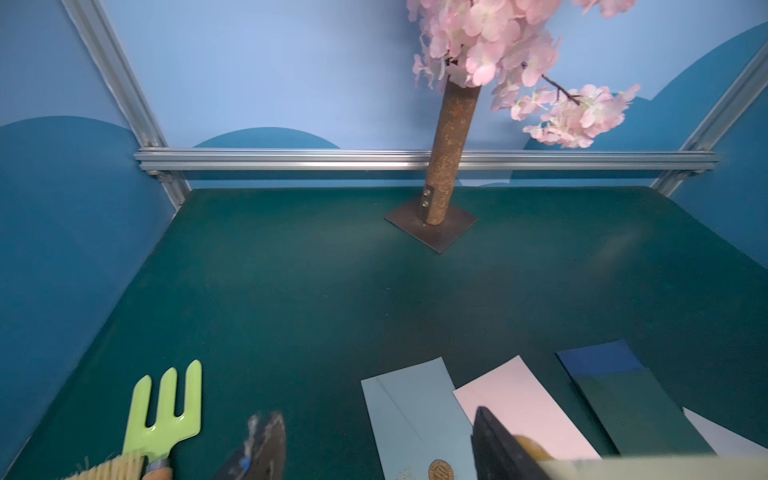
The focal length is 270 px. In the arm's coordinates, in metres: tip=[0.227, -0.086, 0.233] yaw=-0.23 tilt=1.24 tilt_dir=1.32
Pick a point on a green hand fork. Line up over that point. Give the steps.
Green hand fork: pixel (153, 441)
Where the gripper would land: below the picture
Error right in the picture ~ -0.220 m
Error up in the picture ~ 0.040 m
Picture right, in the arm's axes = (cos(yaw), sin(yaw)) = (cos(-0.23), sin(-0.23)) = (0.974, -0.228)
Picture up, in the arm's axes = (-sin(yaw), cos(yaw)) = (0.228, 0.974)
Move = error right * picture right + error up * picture up = -0.220 * (0.974, -0.228) + 0.040 * (0.228, 0.974) = (-0.205, 0.089) m
New position = tip + move = (0.227, -0.086) + (-0.205, 0.089) = (0.022, 0.003) m
Distance to move = sqrt((-0.205)**2 + 0.089**2) = 0.223 m
Already lined up (within 0.02 m)? 0.223 >= 0.02, so no
